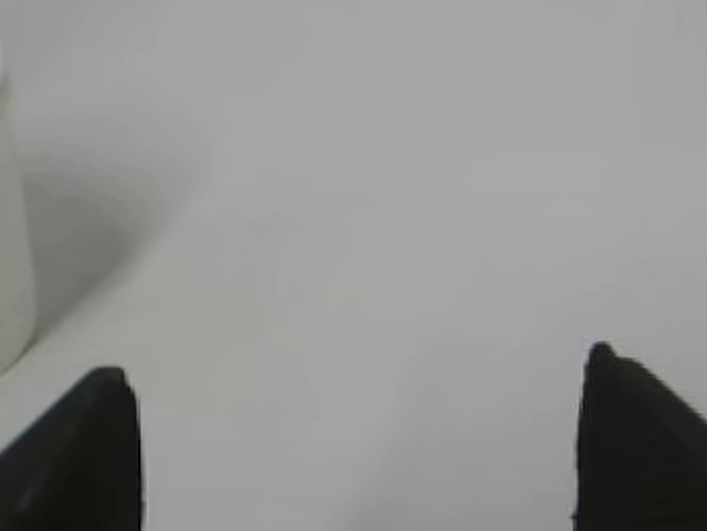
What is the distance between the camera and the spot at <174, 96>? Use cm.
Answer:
36.7
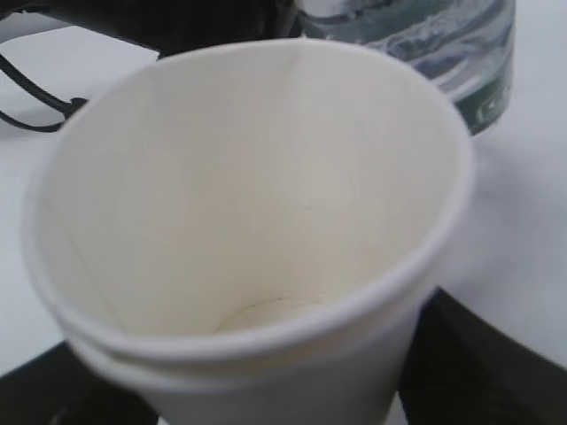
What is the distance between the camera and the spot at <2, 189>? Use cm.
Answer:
29.9
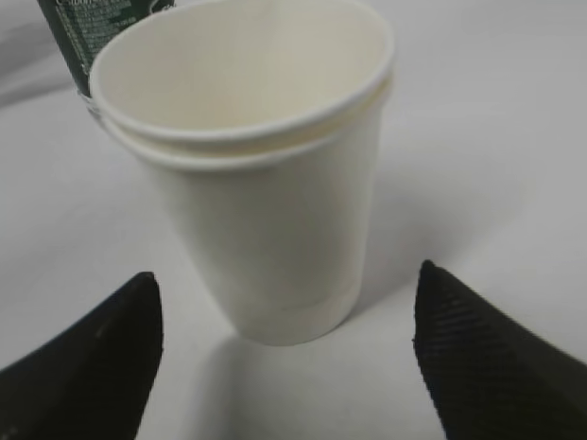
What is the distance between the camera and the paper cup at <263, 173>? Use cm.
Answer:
9.0
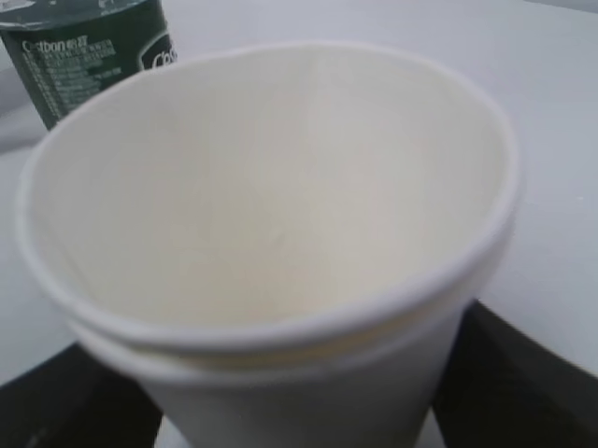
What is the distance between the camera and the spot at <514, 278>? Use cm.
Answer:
15.1
